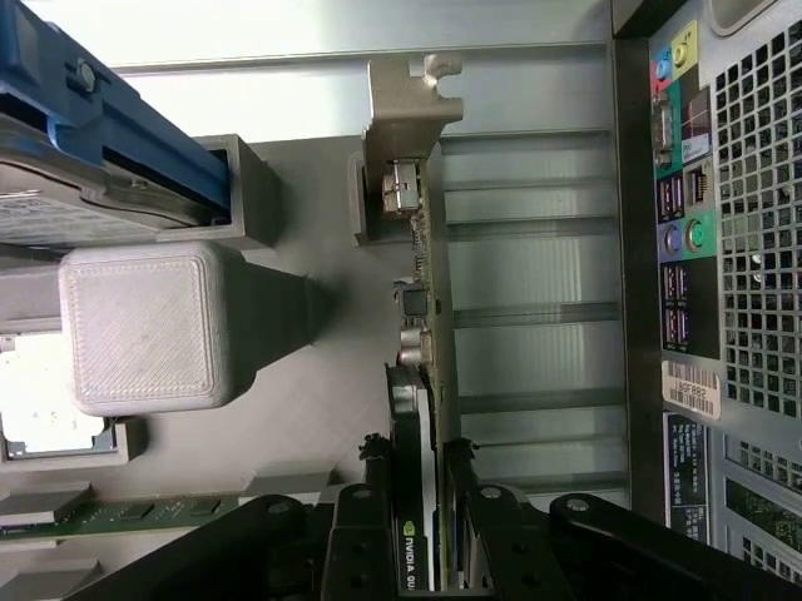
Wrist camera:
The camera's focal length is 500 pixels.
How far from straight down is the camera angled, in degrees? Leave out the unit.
2

